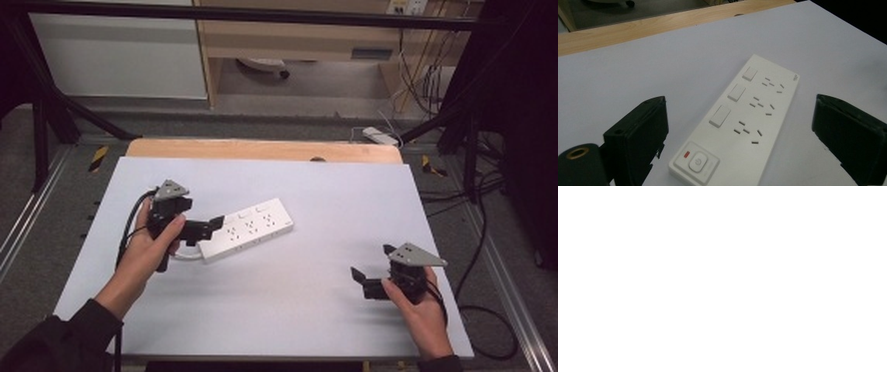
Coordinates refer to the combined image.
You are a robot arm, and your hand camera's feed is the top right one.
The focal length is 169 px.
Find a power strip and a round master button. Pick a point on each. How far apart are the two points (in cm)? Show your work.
Power strip: at (740, 116), depth ≈ 20.5 cm
Round master button: at (697, 162), depth ≈ 16.5 cm
Offset in the image plane ≈ 6.1 cm
Depth offset = 20.5 - 16.5 = 4.0 cm
Distance = √(offset in the image plane² + depth offset²) = √(6.1² + 4.0²) = 7.3 cm
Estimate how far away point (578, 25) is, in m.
1.25
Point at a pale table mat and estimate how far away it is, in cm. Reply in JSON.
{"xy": [616, 77], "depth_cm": 24.6}
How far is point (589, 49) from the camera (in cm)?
30.0
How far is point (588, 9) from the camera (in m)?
1.38
